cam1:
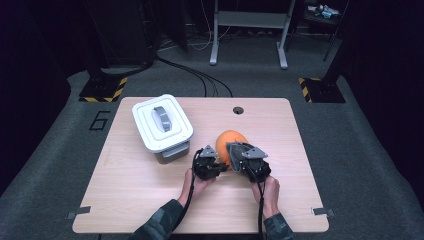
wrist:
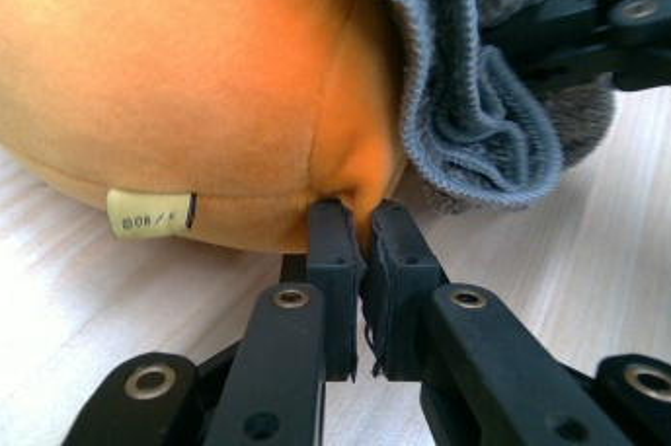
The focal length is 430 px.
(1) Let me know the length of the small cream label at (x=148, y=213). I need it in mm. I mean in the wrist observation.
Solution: 19 mm
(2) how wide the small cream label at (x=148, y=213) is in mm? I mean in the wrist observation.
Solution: 11 mm
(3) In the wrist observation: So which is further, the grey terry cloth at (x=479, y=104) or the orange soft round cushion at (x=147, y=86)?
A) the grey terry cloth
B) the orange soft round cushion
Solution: A)
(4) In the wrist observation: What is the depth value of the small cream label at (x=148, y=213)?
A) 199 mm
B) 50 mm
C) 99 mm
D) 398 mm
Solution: C)
